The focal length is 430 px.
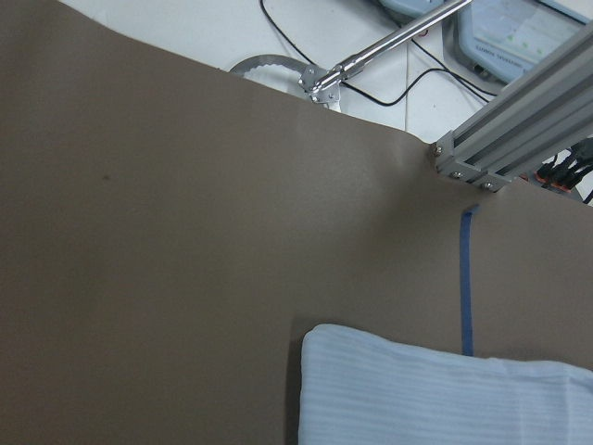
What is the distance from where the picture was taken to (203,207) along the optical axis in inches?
11.38

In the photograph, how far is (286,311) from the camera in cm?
28.4

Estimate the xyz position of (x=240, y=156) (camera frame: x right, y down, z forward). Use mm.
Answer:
(-41, -50, 313)

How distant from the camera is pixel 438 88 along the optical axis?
0.590m

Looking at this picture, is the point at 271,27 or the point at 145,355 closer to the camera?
the point at 145,355

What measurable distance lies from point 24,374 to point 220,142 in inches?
7.28

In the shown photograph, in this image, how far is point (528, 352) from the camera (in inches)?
13.50

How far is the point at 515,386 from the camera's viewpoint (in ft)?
1.068

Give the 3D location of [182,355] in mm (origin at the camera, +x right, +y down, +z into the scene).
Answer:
(-67, 76, 251)

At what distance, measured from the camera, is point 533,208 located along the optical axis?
0.407 metres

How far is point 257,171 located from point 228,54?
0.227m

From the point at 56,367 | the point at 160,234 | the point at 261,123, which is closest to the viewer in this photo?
the point at 56,367

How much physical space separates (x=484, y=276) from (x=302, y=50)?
1.110 feet

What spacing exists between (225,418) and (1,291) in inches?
5.54

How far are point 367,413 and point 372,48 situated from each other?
410 millimetres

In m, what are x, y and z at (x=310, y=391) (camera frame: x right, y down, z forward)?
(0.009, 0.104, 0.269)

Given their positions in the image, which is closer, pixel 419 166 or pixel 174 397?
pixel 174 397

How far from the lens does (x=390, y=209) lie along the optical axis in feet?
1.131

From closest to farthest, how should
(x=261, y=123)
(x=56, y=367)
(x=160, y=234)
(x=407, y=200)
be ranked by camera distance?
(x=56, y=367) → (x=160, y=234) → (x=261, y=123) → (x=407, y=200)

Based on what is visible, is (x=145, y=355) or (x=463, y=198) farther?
(x=463, y=198)

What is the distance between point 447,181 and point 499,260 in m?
0.081

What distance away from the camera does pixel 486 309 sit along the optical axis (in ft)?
1.125

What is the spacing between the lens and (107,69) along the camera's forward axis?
11.82 inches
